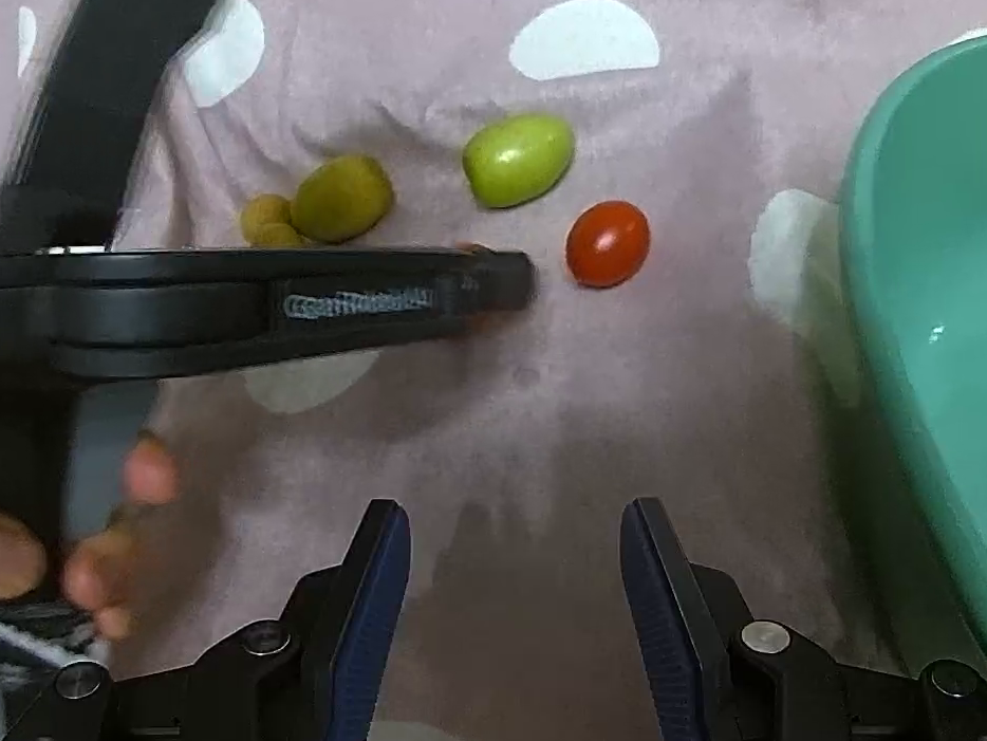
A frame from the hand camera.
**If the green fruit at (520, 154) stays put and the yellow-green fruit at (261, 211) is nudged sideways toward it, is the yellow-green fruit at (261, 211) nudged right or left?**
Right.

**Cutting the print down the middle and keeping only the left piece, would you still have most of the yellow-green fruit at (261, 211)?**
Yes.

